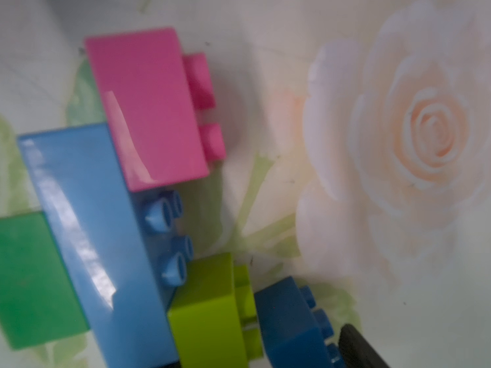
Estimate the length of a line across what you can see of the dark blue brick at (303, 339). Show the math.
Real size ~ 2.5 cm
Endpoints: (265, 351), (332, 330)
Apparent size = sqrt((332 - 265)**2 + (351 - 330)**2) = 70 px
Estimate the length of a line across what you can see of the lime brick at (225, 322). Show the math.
Real size ~ 2.5 cm
Endpoints: (173, 333), (256, 316)
Apparent size = sqrt((256 - 173)**2 + (333 - 316)**2) = 85 px
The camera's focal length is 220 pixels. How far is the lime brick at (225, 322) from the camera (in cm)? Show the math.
Distance = focal length * real size / apparent size = 220 * 2.5 / 85 = 6.5 cm
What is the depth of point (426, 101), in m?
0.099
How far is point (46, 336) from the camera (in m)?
0.067
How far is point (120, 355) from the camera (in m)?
0.065
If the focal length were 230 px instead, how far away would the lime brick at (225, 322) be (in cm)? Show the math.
Distance = focal length * real size / apparent size = 230 * 2.5 / 85 = 6.8 cm
